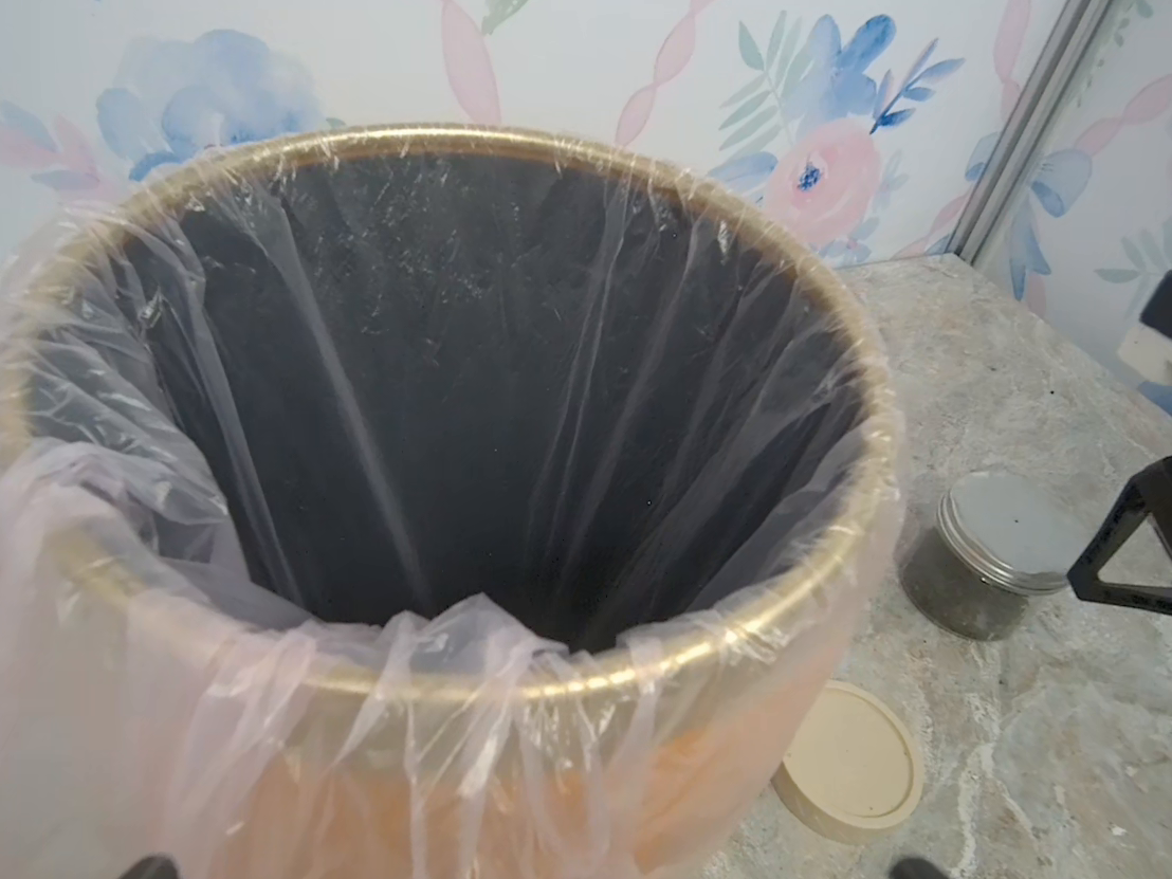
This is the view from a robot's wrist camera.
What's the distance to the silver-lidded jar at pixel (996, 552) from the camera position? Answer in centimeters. 41.9 centimeters.
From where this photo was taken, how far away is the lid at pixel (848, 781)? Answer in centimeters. 37.5 centimeters.
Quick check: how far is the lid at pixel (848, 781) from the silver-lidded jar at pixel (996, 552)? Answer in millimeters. 159 millimeters.
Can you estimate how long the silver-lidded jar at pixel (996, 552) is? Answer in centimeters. 10.1 centimeters.
